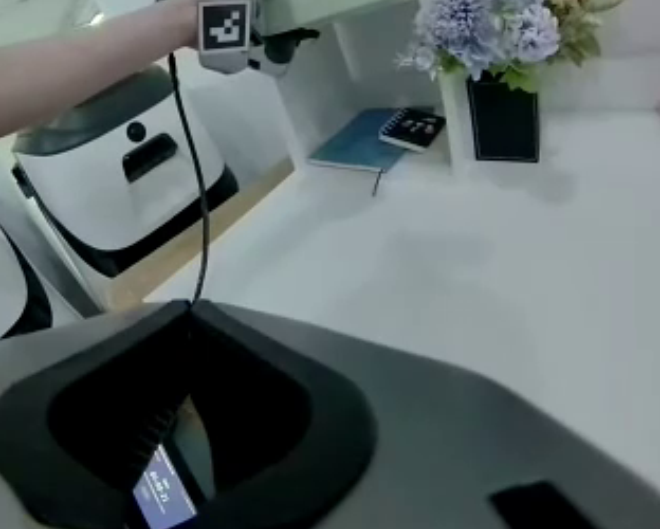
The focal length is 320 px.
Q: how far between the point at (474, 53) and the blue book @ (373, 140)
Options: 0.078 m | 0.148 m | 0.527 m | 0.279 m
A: 0.279 m
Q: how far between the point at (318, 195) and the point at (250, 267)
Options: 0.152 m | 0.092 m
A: 0.152 m
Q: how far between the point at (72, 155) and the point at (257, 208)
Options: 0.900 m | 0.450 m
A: 0.450 m
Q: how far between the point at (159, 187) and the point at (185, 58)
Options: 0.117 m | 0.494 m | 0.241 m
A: 0.494 m
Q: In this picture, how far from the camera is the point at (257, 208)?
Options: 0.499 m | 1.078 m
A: 0.499 m
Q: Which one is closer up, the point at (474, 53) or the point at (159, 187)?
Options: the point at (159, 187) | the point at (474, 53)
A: the point at (474, 53)
